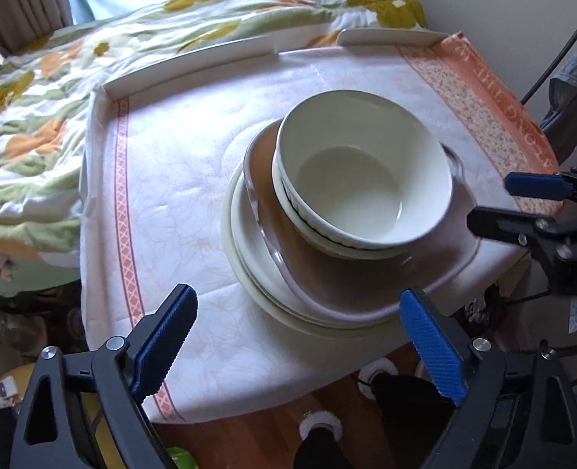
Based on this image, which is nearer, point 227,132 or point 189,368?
point 189,368

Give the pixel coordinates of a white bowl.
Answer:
(361, 173)

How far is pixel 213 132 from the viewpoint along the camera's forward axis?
0.963 ft

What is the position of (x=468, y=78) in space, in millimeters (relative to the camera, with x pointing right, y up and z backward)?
(350, 297, -373)

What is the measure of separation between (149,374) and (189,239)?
0.594ft

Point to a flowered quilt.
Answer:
[27, 121]

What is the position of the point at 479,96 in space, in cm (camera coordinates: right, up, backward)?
(34.7, 24.4, -35.0)

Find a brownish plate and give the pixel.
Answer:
[343, 292]

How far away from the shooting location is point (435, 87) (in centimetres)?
34.5

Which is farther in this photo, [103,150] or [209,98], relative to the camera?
[209,98]

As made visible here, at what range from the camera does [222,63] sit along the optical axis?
1.147 feet

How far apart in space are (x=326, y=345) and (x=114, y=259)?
21.6 cm

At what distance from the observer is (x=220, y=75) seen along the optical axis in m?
0.336

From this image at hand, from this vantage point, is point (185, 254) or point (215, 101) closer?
point (185, 254)

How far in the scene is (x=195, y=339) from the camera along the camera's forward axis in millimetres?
208

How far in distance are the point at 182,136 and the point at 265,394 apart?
28.6cm

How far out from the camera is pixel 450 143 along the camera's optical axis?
29.8cm

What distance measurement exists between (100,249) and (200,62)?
0.304 metres

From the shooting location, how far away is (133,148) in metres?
0.281

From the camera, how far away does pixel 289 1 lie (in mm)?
765

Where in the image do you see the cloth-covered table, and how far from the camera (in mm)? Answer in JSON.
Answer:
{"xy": [176, 209], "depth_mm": 253}
